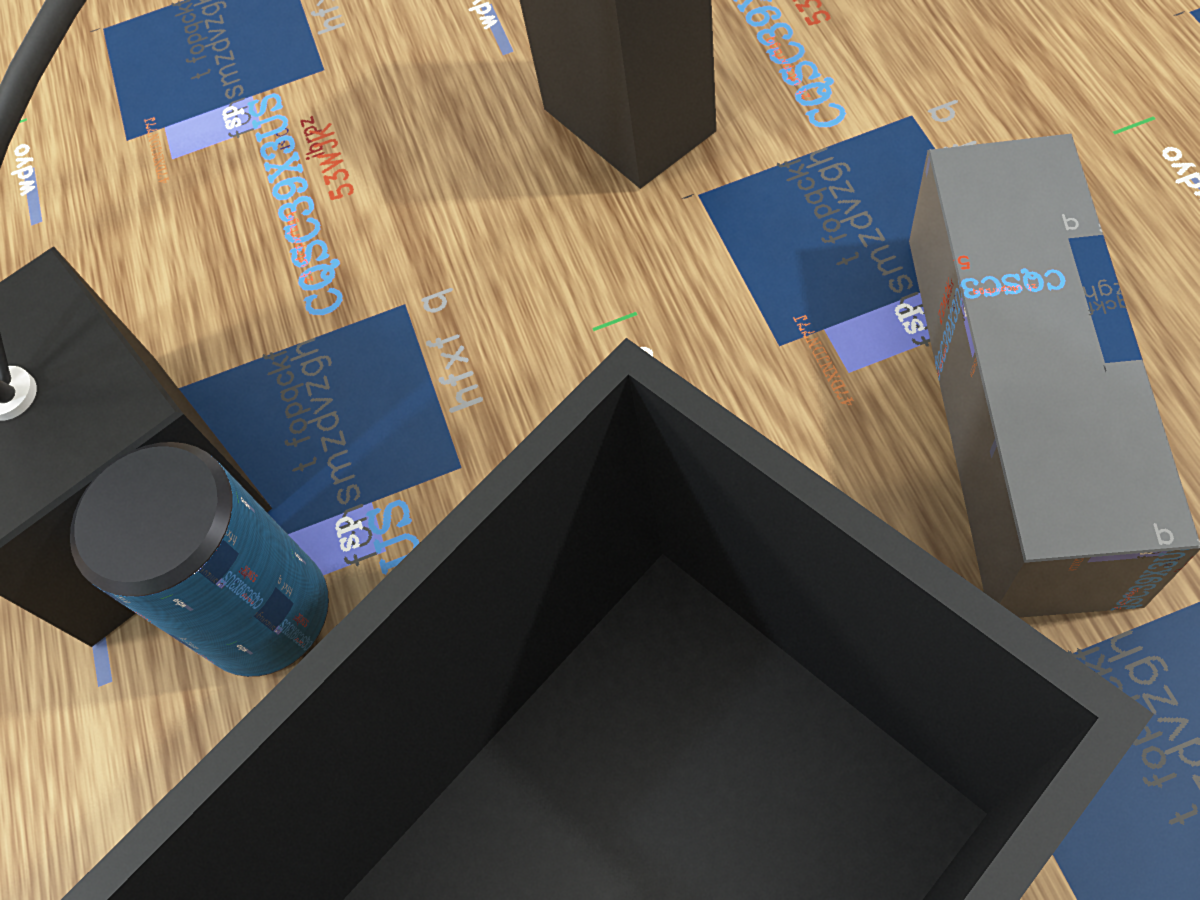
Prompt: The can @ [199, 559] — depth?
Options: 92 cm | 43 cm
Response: 43 cm

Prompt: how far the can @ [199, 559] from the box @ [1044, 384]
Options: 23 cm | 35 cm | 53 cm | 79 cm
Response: 35 cm

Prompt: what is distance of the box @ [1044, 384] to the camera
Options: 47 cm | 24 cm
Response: 47 cm

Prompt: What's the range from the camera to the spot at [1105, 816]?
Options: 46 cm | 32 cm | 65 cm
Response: 46 cm

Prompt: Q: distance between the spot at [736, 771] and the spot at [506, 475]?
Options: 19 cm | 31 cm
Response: 19 cm

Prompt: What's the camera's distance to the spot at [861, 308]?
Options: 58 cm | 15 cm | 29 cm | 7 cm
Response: 58 cm

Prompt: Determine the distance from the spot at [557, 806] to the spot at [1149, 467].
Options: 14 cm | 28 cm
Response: 28 cm

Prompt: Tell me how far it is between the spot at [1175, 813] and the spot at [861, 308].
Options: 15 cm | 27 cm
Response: 27 cm

